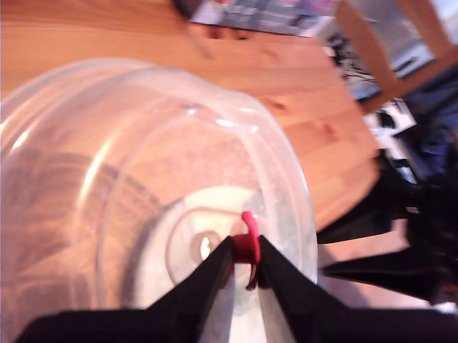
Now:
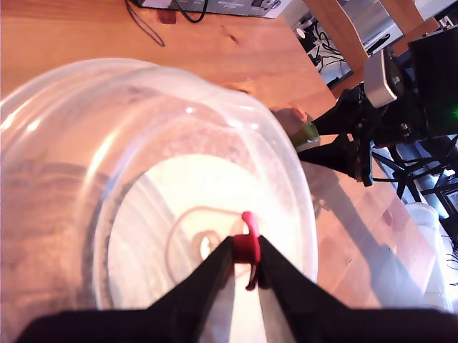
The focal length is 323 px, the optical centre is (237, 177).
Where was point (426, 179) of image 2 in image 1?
hidden
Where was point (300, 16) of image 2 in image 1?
[332, 36]
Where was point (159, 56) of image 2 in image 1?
[204, 68]
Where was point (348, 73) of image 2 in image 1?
[377, 93]
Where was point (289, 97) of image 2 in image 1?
[321, 113]
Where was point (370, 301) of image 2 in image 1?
hidden
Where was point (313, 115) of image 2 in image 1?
[345, 131]
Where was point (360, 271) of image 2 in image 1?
hidden
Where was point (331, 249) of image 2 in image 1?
hidden
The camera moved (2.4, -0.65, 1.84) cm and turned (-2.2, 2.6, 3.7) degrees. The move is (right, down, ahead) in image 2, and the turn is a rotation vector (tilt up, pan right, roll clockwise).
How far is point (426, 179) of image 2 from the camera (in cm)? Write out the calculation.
In image 1: hidden, so can't triangulate
Estimated depth ≈ 295.5 cm
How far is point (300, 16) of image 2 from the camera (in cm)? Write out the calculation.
In image 1: (332, 36)
Lens distortion: small
With the camera's turn undone = (332, 36) rotated by (2.2, -2.6, -3.7) degrees = (308, 17)
Disparity in x = 308 - 300 = 8 px, too small to triangulate
Estimated depth ≈ 126.0 cm
